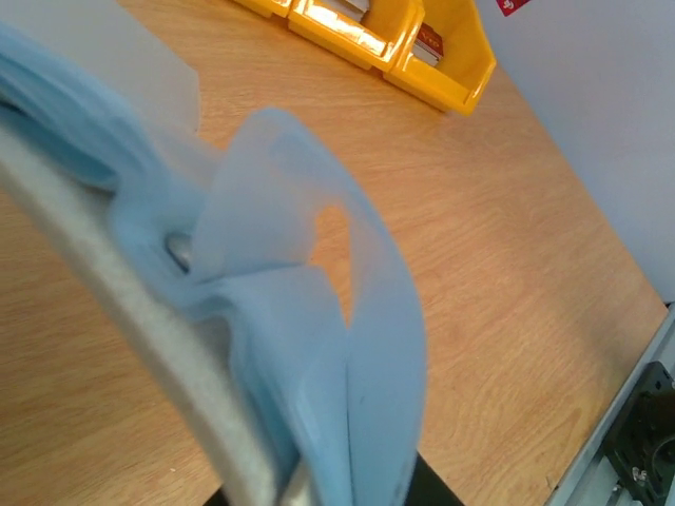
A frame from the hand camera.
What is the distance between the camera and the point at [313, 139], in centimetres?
35.5 centimetres
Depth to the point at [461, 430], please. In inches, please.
12.0 inches
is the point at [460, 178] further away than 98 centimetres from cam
no
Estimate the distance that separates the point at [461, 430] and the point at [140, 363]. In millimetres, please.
227 millimetres
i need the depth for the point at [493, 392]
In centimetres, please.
34.0 centimetres
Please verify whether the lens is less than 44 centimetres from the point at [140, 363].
yes
